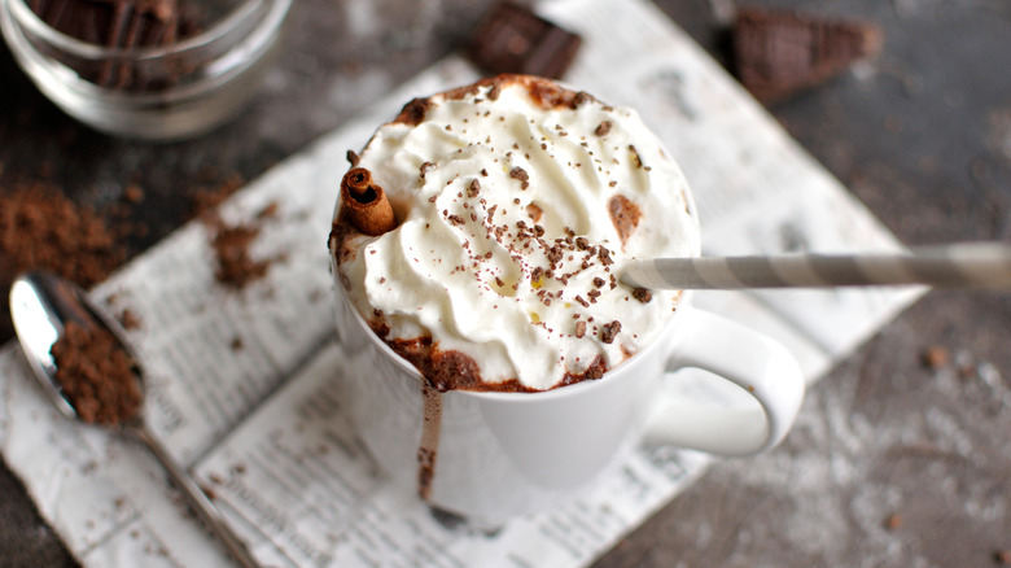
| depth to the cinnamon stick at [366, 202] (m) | 0.217 |
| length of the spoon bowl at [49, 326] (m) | 0.053 |
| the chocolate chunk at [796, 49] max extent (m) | 0.053 |
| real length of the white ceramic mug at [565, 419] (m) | 0.102 |
